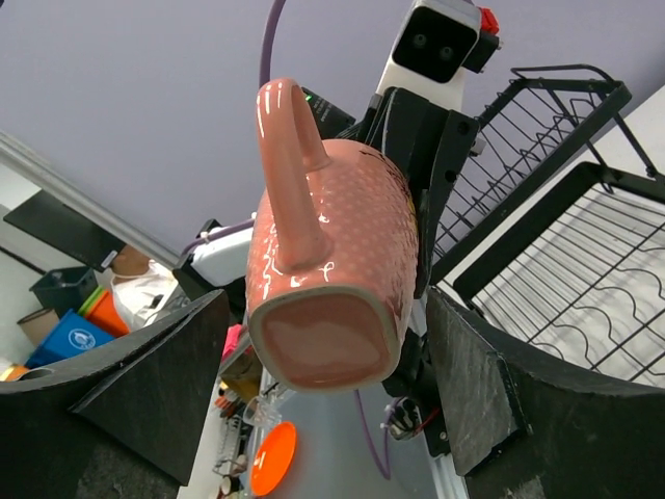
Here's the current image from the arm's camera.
Next, the distance between the surface at (415, 87) and the rack located at (582, 260). Tell me briefly.
Answer:
46.8 cm or so.
As seen in the photo, which lies farther from the camera: the surface at (200, 435) or the rack located at (582, 260)? Tell me briefly.
Answer:
It's the rack located at (582, 260).
i need the depth for the surface at (474, 195)
Tell me briefly.
Answer:
Maybe 81.2 cm.
nearer the camera? the surface at (337, 400) or the surface at (50, 455)
Tell me briefly.
Answer:
It looks like the surface at (50, 455) is nearer.
Quick one: the surface at (212, 44) or the surface at (415, 87), which is farther out from the camera? Tell me briefly.
Answer:
That would be the surface at (212, 44).
Is the surface at (228, 84) in excess of 200 cm from the lens? (yes/no)
Answer:
no
Estimate the real-world distance between the surface at (200, 435) and the surface at (474, 195). Tell me briefly.
Answer:
Just about 77.5 cm.
